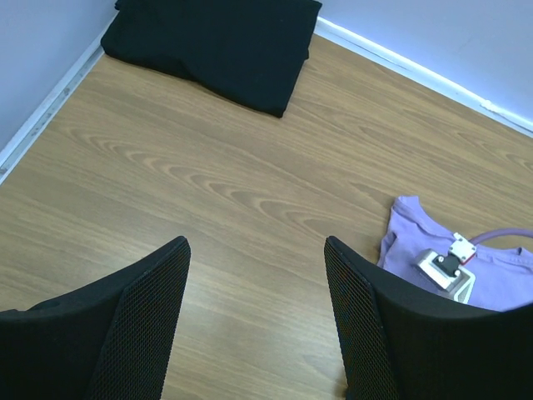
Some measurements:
The axial distance from the jaws to the lavender cloth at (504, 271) is 115 mm.
The side-to-side move that centers the gripper on the lavender cloth is 314 mm right.
